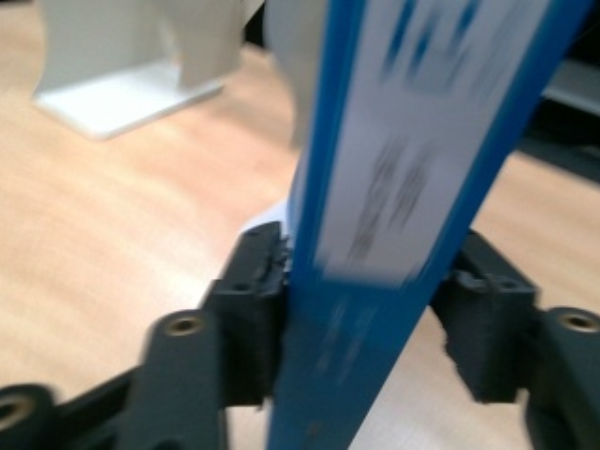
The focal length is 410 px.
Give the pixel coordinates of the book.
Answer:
(396, 188)

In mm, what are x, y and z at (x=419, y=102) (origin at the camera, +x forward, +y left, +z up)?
(52, -16, 16)

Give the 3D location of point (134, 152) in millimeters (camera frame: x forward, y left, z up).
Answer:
(305, 121, 53)

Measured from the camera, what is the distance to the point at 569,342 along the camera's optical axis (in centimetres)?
6.0

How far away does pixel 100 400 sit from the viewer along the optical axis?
0.204ft

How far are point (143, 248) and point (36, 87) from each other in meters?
0.205

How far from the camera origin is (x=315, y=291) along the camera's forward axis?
0.243 feet

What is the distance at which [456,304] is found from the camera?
7.9 centimetres

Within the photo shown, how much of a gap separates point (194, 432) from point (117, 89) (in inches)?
15.15

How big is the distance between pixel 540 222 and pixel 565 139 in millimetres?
1894

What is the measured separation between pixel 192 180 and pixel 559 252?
26.0cm

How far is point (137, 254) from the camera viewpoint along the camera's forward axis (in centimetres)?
23.4

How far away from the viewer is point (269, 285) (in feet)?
0.252

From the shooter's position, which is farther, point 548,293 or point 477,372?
point 548,293

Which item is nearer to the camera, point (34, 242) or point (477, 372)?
point (477, 372)

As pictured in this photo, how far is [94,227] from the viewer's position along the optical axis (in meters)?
0.245

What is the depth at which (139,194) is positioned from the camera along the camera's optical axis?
0.272 m
